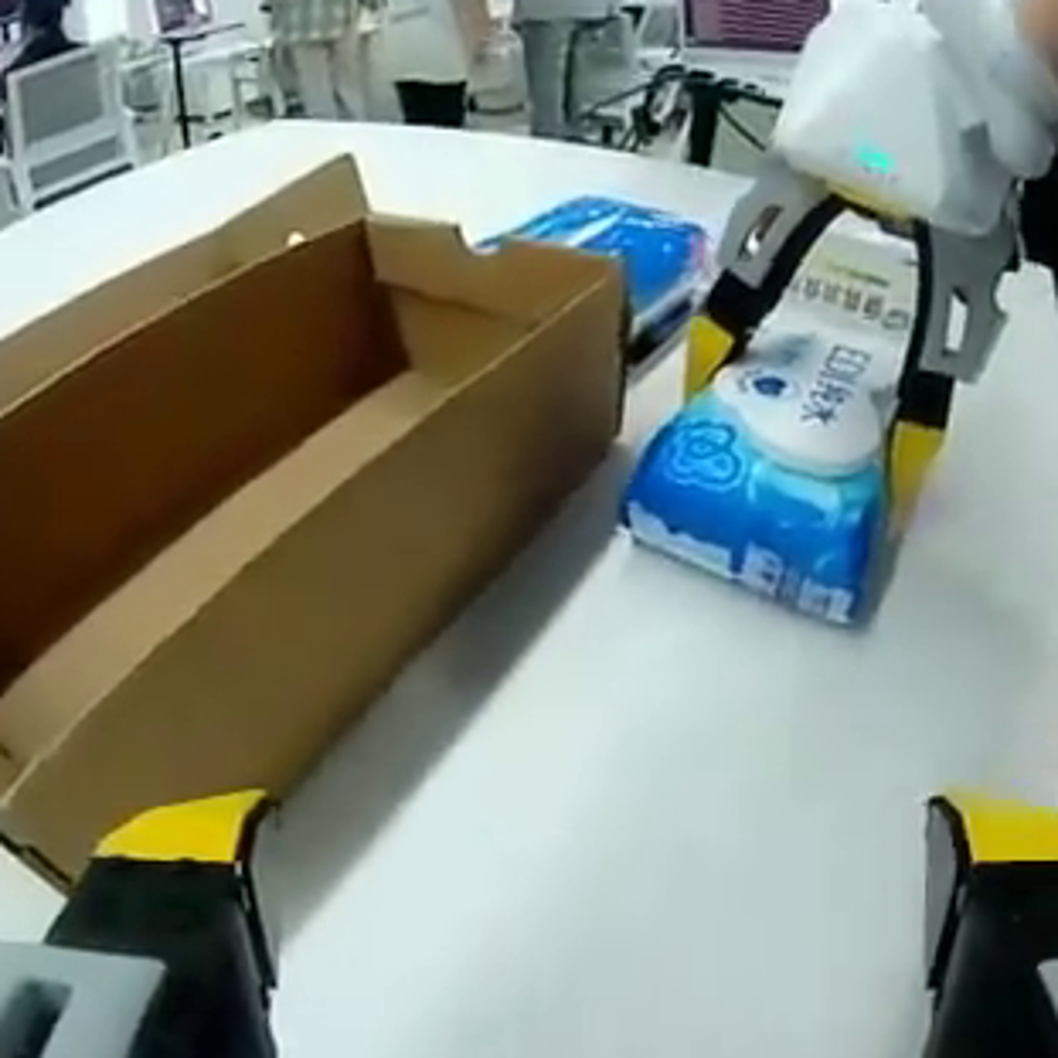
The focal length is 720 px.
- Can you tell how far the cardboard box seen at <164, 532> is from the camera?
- Depth: 28.1 centimetres.
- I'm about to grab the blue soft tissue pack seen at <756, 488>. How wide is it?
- Somewhere near 8.4 centimetres.
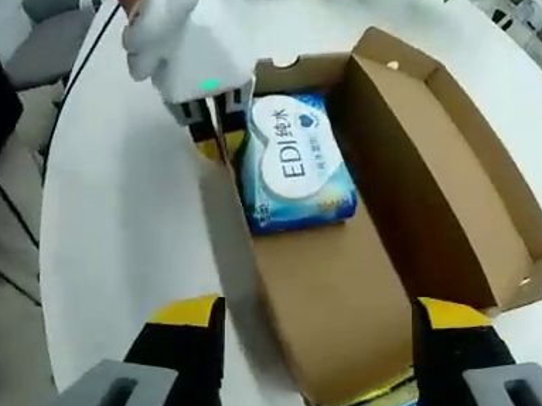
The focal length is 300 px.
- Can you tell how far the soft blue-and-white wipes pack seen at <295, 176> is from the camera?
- Depth: 24.5 centimetres.
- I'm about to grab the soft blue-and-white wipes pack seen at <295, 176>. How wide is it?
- Somewhere near 8.9 centimetres.
